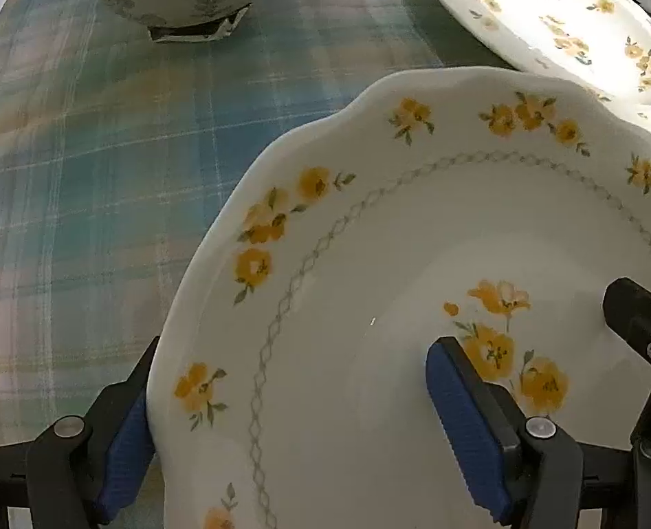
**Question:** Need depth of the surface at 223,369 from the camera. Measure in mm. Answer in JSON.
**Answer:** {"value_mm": 99}

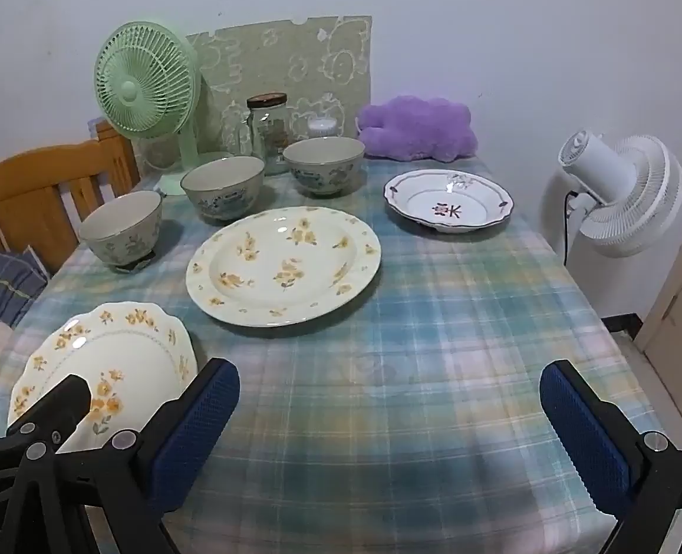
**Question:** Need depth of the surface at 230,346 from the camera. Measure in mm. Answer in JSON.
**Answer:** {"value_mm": 318}

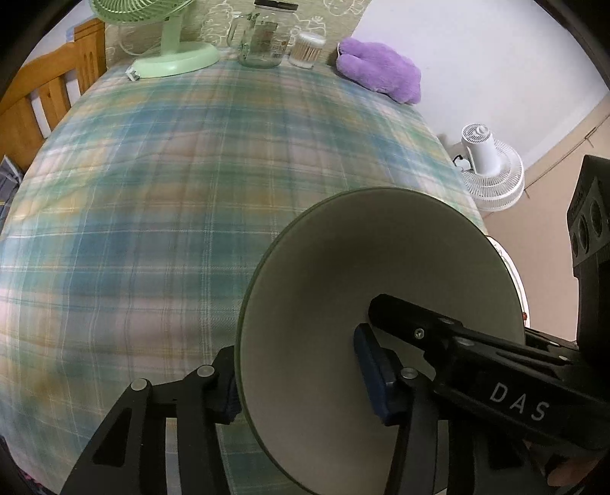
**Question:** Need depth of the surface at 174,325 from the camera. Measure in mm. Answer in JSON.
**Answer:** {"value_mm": 131}

